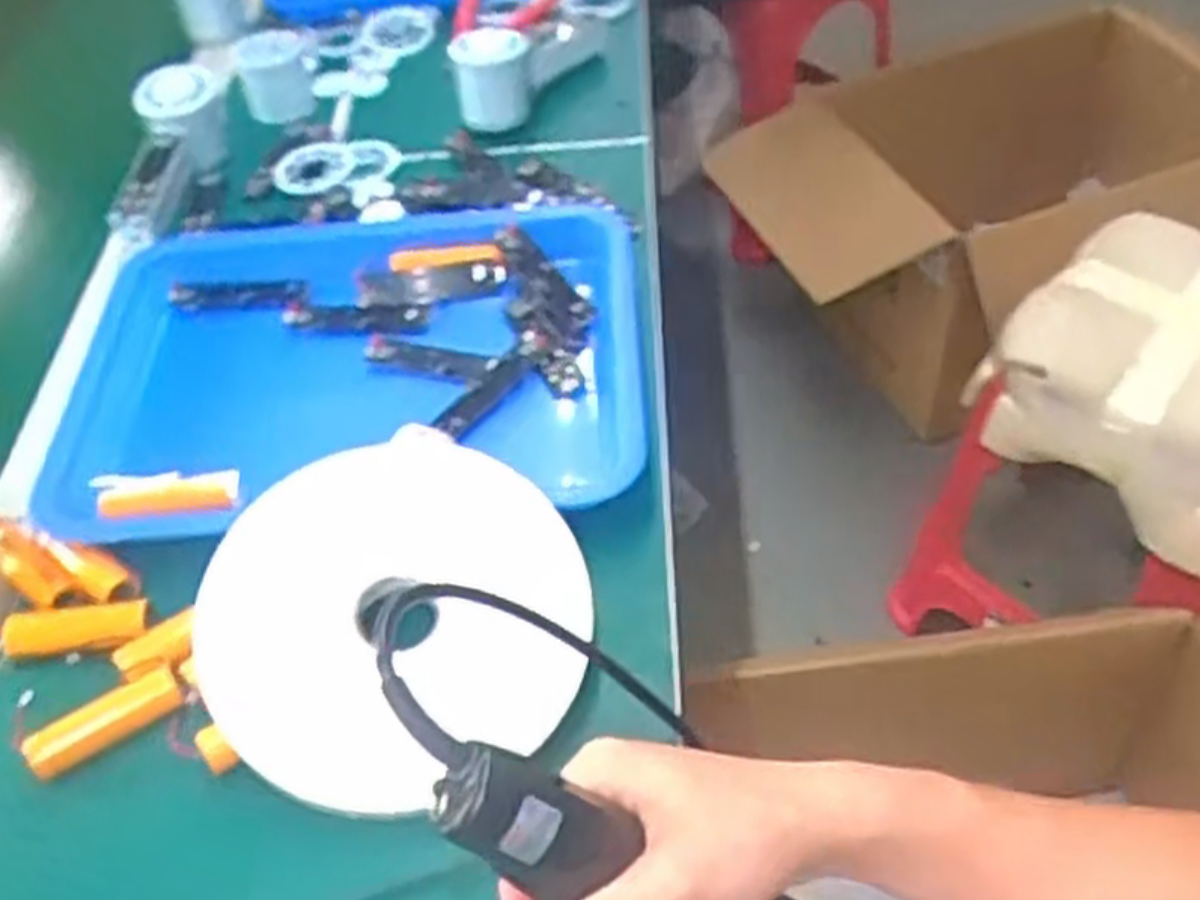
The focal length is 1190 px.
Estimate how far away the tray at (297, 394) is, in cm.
71.8
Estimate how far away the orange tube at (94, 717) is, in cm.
56.2
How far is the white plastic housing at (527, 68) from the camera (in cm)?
91.7
